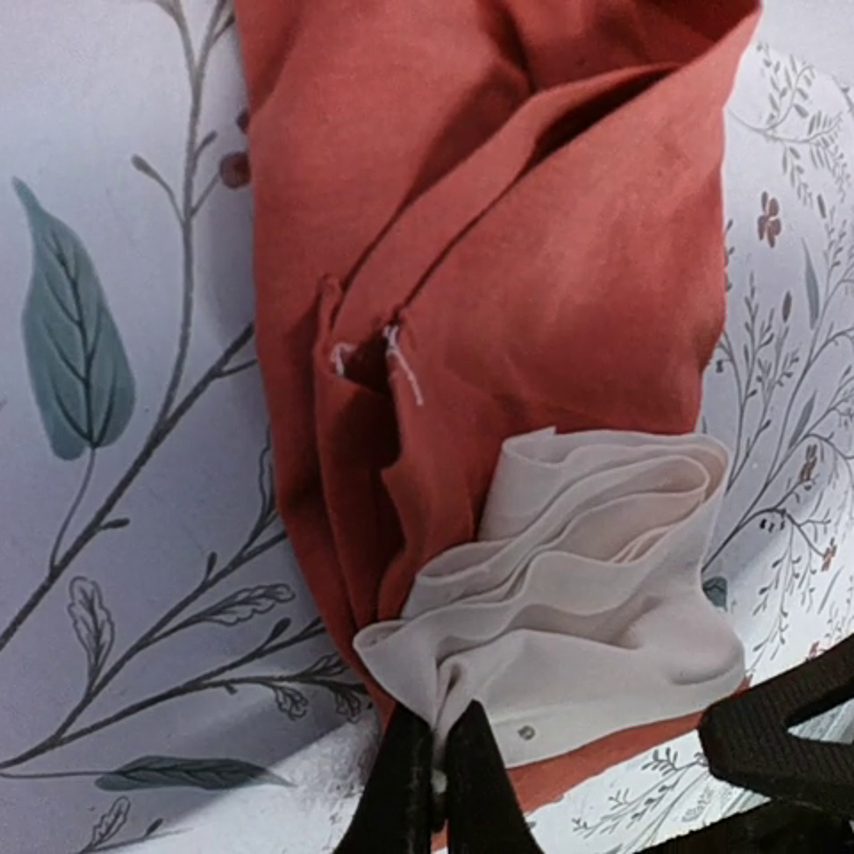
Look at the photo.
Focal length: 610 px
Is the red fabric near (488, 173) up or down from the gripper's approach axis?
Up

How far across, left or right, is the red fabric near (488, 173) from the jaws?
Right: 0.6 cm

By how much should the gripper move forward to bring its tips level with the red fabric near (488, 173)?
Approx. 2.0 cm

